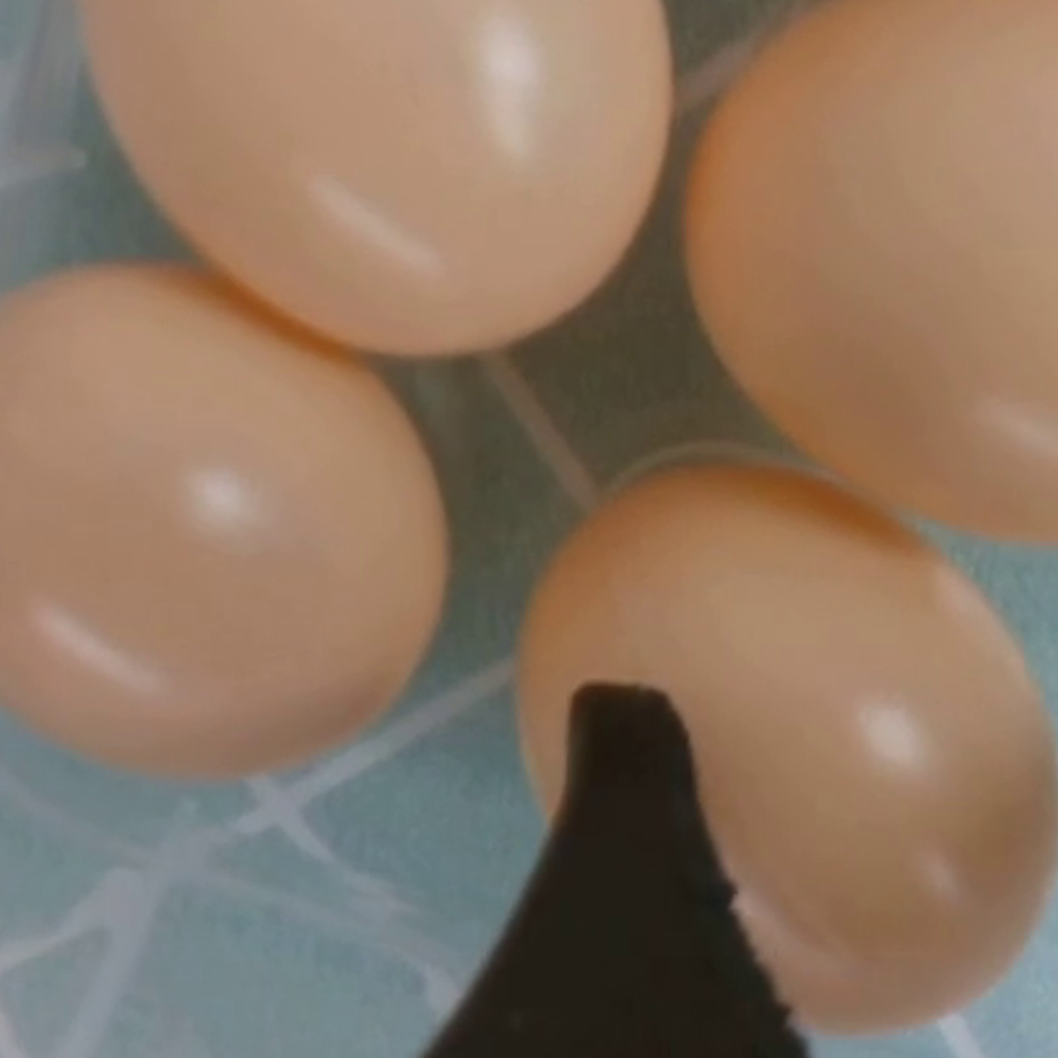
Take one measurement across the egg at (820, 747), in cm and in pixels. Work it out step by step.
Physical size ~ 4.9 cm
Endpoints: (570, 541), (1033, 923)
Size in pixels = sqrt((1033 - 570)**2 + (923 - 541)**2) = 600 px
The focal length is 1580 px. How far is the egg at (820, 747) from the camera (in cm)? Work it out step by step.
Distance from the camera = focal length * physical size / size in pixels = 1580 * 4.9 / 600 = 12.9 cm
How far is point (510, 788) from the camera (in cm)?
17.5
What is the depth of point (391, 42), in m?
0.107
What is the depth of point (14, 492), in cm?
12.3
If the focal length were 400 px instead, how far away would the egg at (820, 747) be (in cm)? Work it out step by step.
Distance from the camera = focal length * physical size / size in pixels = 400 * 4.9 / 600 = 3.3 cm
